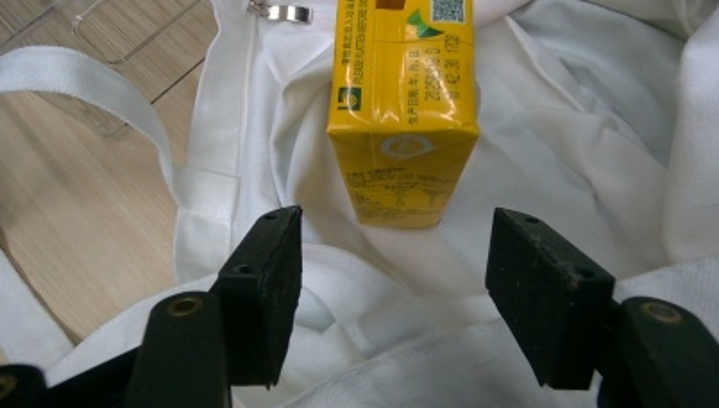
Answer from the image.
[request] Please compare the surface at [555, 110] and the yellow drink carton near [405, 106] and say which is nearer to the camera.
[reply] The yellow drink carton near [405, 106] is nearer.
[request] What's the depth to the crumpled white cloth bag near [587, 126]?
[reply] 7.5 in, roughly.
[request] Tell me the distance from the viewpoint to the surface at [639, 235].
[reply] Maybe 7.0 in.
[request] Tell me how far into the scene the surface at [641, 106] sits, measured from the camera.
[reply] 7.6 in or so.
